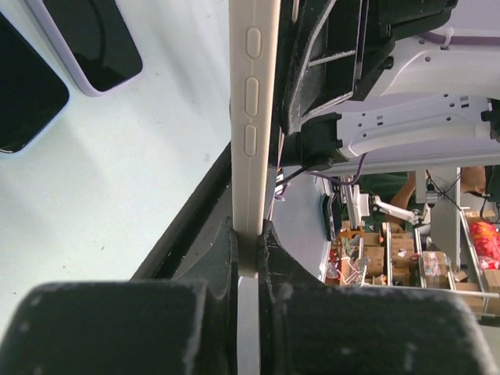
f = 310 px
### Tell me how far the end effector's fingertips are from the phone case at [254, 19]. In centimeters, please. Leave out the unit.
10

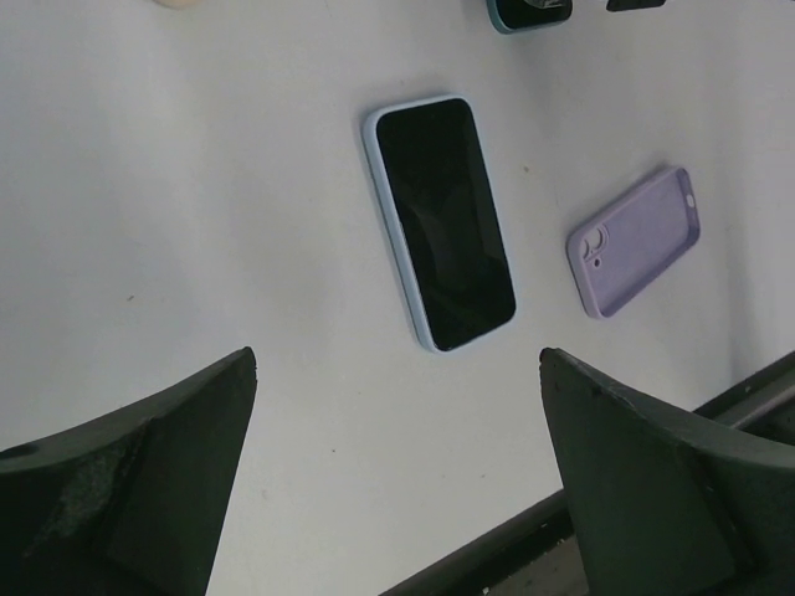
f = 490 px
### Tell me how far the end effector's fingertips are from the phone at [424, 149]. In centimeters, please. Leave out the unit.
17

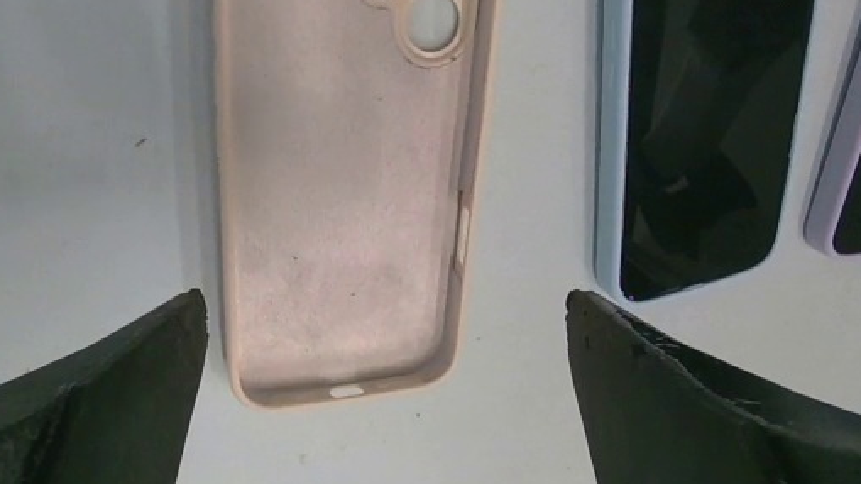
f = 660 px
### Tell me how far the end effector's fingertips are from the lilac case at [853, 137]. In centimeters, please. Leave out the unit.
21

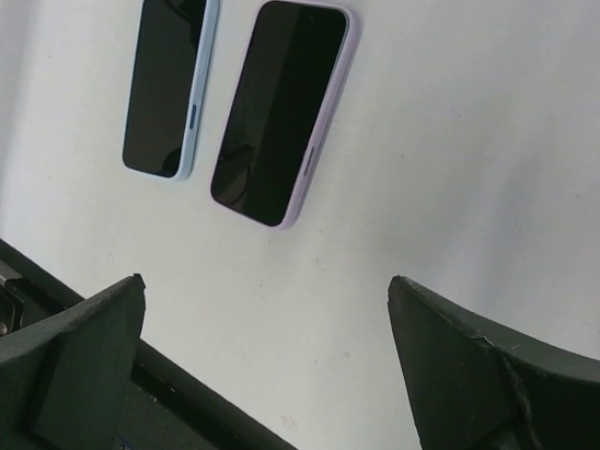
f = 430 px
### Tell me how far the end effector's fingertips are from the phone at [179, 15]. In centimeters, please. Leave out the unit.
27

